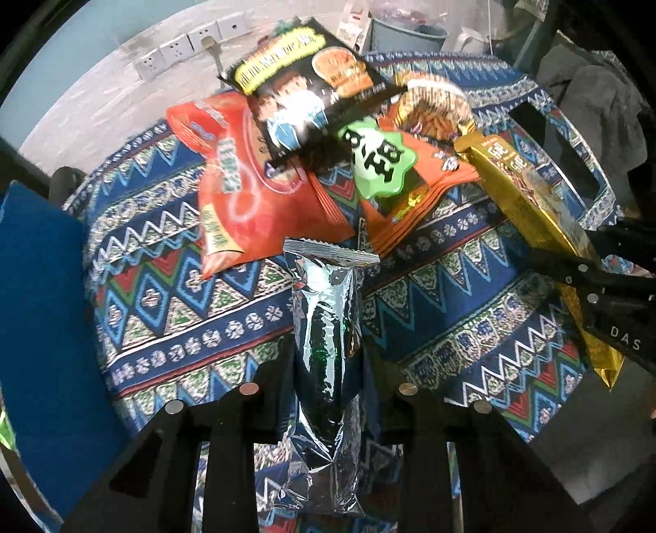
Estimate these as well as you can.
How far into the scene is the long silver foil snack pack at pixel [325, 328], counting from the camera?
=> It's 102 mm away.
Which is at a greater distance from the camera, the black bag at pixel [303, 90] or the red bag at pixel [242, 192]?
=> I'd go with the red bag.
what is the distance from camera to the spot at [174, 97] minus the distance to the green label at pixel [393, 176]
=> Estimated 391 mm.
